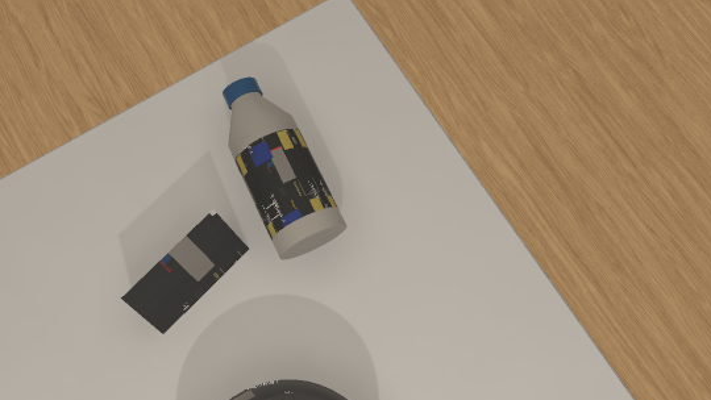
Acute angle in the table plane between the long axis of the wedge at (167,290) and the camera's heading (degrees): 41
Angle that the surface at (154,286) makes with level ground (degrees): 53
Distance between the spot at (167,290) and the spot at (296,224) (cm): 11.3
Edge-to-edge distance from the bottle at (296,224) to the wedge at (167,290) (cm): 2.4
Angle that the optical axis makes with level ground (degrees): 76
